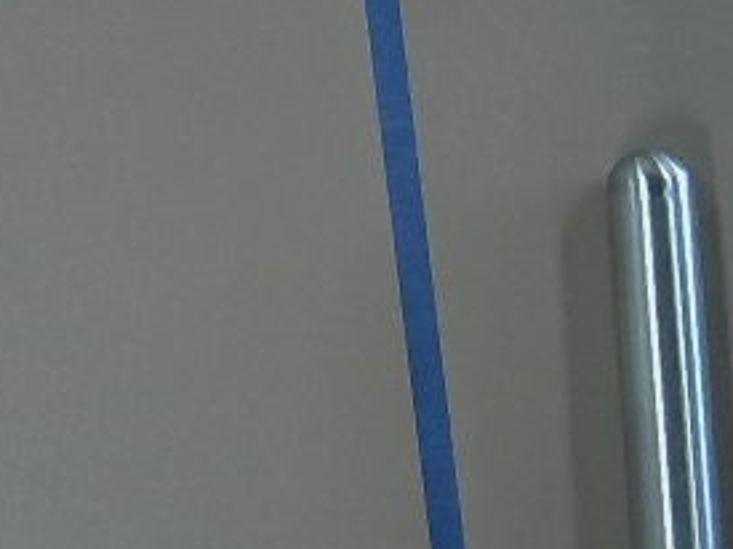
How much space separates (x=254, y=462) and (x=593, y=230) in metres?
0.119

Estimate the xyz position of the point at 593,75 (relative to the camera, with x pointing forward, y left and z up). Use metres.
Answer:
(0.359, -0.066, 0.058)

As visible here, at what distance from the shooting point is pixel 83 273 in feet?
1.164

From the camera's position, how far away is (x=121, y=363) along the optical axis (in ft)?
1.174

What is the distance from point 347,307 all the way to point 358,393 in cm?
2.5

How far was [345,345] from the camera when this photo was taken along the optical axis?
36.1cm

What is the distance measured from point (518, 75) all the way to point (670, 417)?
0.350 ft

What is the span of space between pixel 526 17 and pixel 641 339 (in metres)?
0.098

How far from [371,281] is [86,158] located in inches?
3.51

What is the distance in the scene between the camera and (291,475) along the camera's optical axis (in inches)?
14.31

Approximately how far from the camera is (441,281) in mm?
361

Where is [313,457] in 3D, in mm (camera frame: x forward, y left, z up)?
(363, 15, -53)

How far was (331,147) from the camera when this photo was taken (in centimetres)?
35.6

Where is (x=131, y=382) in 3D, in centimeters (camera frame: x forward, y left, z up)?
(35.8, 6.7, -3.1)

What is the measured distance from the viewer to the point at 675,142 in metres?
0.362

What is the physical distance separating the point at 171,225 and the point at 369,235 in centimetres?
5.7

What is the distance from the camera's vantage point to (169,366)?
1.177 ft

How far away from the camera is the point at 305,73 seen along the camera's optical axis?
1.162ft
